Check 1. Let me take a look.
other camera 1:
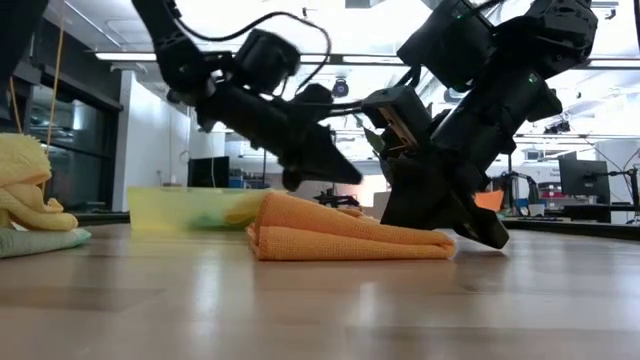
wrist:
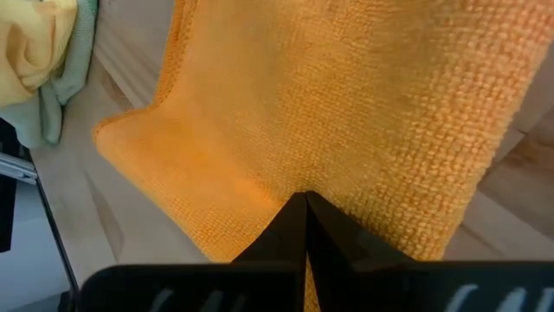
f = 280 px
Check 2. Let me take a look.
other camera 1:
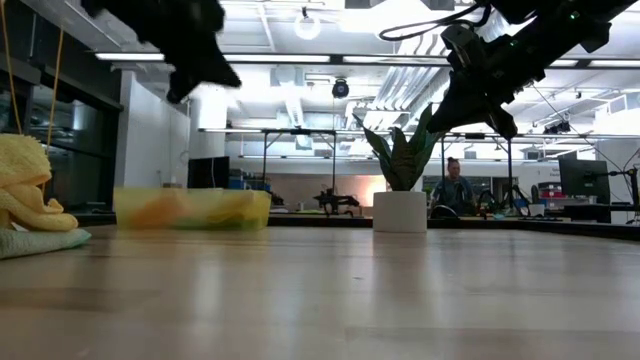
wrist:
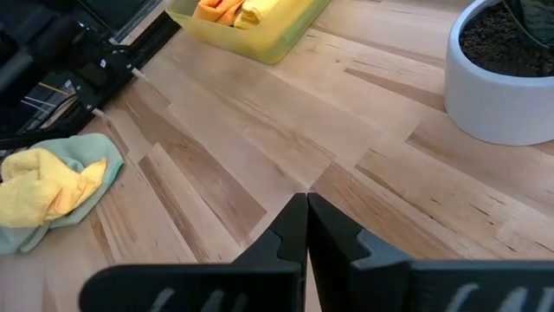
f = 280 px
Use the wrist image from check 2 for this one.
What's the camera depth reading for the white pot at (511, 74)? About 18.0 cm
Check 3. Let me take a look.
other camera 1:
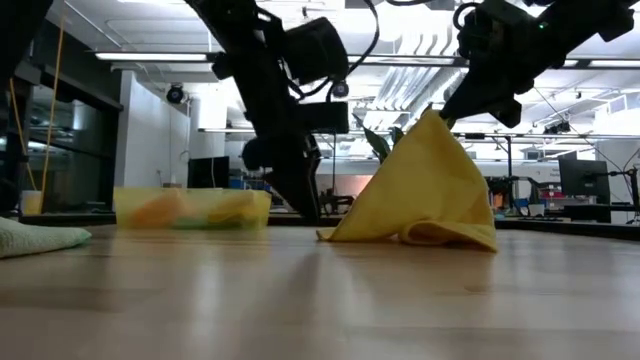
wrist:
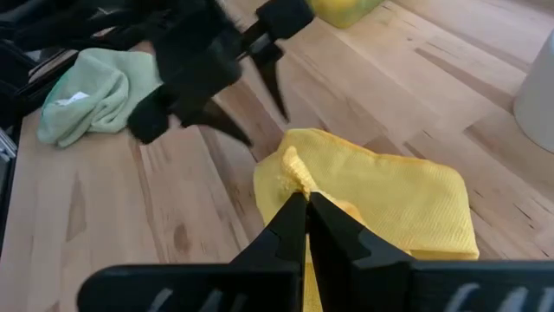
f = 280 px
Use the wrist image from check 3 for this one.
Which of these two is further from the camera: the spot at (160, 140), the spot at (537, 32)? The spot at (160, 140)
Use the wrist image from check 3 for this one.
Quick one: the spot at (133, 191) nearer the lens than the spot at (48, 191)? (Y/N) Y
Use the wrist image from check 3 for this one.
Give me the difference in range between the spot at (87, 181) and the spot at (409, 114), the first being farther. About 10.7 cm
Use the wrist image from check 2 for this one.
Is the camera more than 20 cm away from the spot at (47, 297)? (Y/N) Y
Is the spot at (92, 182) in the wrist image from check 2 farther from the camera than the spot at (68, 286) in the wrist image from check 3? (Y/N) Y
